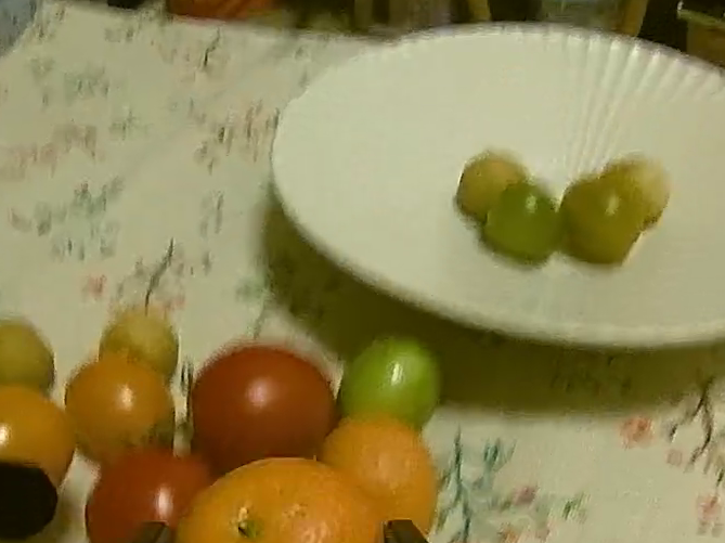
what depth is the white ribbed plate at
The white ribbed plate sits about 30.6 cm away.
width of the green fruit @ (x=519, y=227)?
Around 2.6 cm across.
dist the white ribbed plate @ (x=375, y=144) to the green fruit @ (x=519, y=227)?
approx 7.1 cm
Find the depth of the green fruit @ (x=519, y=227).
It's about 26.5 cm away.
